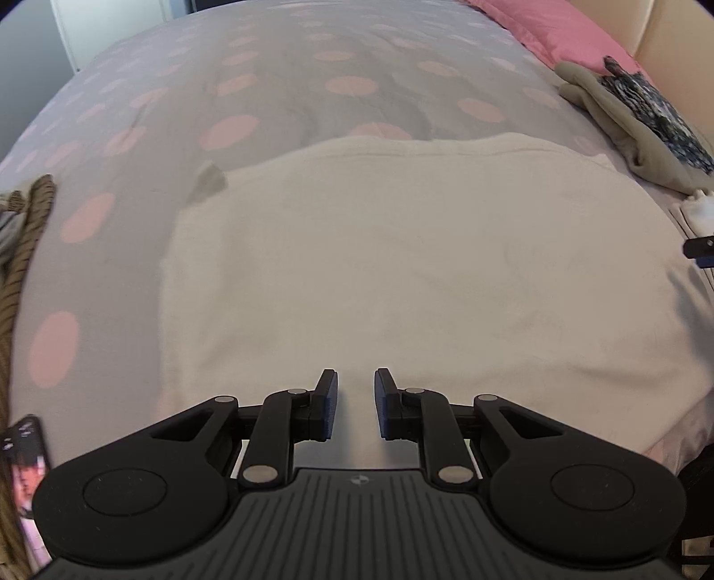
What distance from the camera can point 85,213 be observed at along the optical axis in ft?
0.897

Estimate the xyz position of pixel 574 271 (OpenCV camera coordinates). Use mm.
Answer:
(194, -23, 254)

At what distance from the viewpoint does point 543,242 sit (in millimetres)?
268

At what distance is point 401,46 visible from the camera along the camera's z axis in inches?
20.34

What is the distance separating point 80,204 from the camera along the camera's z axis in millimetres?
281

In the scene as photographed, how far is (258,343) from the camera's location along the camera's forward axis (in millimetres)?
212

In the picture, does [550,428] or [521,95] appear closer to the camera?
[550,428]

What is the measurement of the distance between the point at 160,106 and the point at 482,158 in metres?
0.471

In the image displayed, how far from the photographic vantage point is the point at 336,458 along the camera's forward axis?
0.547 feet

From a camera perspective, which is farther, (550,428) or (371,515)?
(550,428)

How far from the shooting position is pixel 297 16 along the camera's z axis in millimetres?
664

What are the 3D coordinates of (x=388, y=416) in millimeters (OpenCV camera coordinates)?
(9, 37, 99)

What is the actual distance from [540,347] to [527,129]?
1.079 feet

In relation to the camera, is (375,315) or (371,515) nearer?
(371,515)

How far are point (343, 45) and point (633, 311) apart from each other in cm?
63.8

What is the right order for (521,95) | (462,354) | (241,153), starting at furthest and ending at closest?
(521,95), (241,153), (462,354)

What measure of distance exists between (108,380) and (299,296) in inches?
6.48

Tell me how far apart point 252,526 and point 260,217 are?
25.6 centimetres

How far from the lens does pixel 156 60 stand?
1.760 ft

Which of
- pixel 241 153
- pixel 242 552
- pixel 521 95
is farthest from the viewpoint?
pixel 521 95

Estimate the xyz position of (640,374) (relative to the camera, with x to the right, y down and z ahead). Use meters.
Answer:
(0.242, 0.066, 0.205)

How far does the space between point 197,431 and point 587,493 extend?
9.6cm

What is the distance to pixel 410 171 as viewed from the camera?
0.992ft
